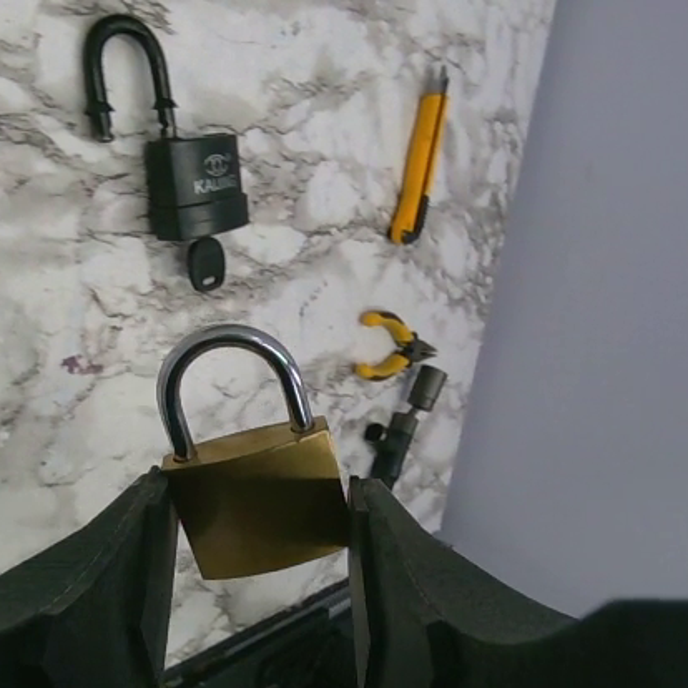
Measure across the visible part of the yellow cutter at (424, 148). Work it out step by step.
Actual span ≈ 14.5 cm
Edges: (402, 243), (444, 67)
Apparent span = √((444 - 402)² + (243 - 67)²) = 181 px
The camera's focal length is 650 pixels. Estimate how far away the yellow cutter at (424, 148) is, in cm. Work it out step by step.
Distance from the camera = focal length · actual span / apparent span = 650 · 14.5 / 181 = 52.1 cm
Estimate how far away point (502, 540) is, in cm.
82.0
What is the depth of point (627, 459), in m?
0.737
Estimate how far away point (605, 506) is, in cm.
75.2
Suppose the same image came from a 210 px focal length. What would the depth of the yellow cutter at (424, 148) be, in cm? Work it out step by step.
Distance from the camera = focal length · actual span / apparent span = 210 · 14.5 / 181 = 16.8 cm
